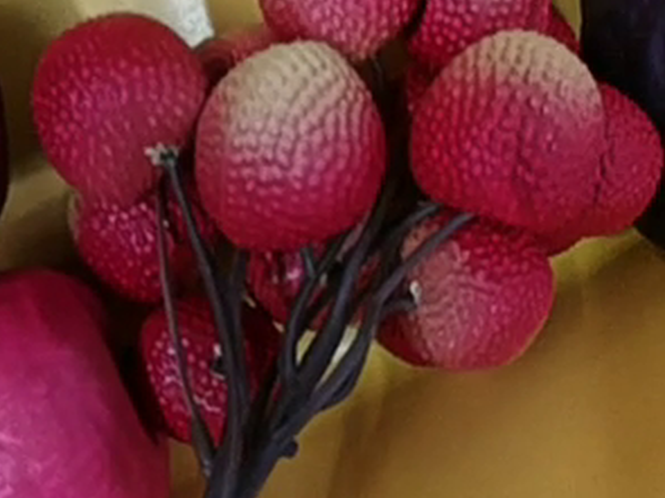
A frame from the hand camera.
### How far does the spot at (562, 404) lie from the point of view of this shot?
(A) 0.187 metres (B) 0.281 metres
A

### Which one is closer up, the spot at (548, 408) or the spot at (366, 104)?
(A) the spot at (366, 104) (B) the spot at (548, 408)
A

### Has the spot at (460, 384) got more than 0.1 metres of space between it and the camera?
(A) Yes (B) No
A

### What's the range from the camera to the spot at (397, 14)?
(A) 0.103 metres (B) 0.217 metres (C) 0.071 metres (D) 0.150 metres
D

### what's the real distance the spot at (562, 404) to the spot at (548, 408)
0.004 metres.

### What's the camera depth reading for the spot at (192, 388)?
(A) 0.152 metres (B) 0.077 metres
A

